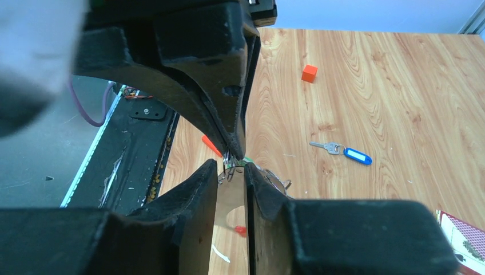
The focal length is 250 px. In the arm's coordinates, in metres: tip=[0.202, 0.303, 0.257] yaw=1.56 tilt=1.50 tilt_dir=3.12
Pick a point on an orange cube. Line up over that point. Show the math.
Orange cube: pixel (309, 73)
Where the gripper would land: (230, 165)
Offset right in the image ≈ 0.158 m
Offset up in the image ≈ 0.340 m
Image right, in the arm's axes = (cos(yaw), sin(yaw)) = (cos(1.56), sin(1.56)) = (0.011, 1.000)
Image up, in the arm's axes = (-sin(yaw), cos(yaw)) = (-1.000, 0.011)
Move = offset right × image right + offset up × image up = 0.158 × (0.011, 1.000) + 0.340 × (-1.000, 0.011) = (-0.338, 0.162) m
Target = tip + move = (0.202, 0.303) + (-0.338, 0.162) = (-0.136, 0.465) m
Length of the move = √((-0.338)² + 0.162²) = 0.375 m
Lined up to begin with (within 0.02 m)? 0.375 ≥ 0.02, so no
